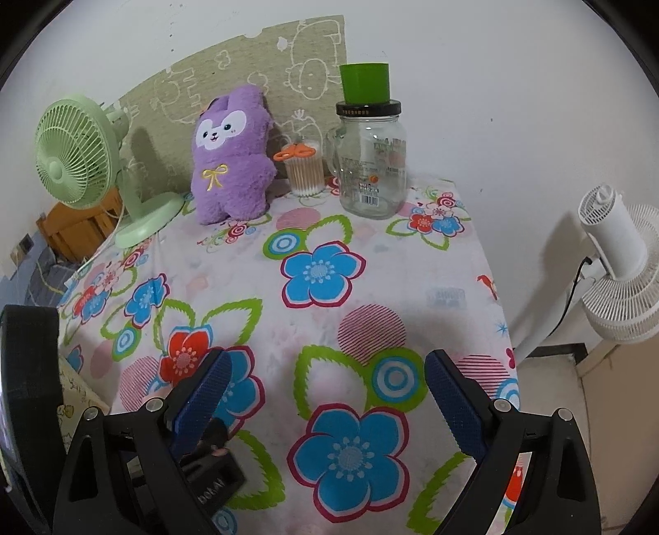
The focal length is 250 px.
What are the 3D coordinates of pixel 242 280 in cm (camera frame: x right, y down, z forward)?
(-9.0, -0.1, 25.7)

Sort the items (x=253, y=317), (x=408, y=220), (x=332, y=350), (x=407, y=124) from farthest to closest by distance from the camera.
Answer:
1. (x=407, y=124)
2. (x=408, y=220)
3. (x=253, y=317)
4. (x=332, y=350)

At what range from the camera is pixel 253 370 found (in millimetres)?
186

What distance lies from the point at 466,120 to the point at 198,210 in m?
0.44

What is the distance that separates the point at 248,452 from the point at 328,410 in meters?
0.07

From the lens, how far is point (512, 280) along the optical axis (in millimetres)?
509

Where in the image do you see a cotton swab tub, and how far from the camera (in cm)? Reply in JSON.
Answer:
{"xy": [306, 173], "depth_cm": 34.1}

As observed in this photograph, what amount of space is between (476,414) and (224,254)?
298 millimetres

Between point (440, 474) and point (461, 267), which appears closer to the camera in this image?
point (440, 474)

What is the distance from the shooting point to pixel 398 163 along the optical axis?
25.8cm

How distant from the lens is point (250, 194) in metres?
0.32

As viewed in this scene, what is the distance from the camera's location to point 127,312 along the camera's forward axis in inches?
9.69

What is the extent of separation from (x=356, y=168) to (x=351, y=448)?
263mm

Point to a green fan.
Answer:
(78, 152)

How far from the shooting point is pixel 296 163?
1.073ft

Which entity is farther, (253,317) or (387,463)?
(253,317)

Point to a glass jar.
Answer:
(373, 165)

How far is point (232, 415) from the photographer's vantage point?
0.16 meters

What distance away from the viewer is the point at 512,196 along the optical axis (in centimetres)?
36.6

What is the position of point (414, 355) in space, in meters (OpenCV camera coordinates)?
(0.066, 0.056, 0.179)
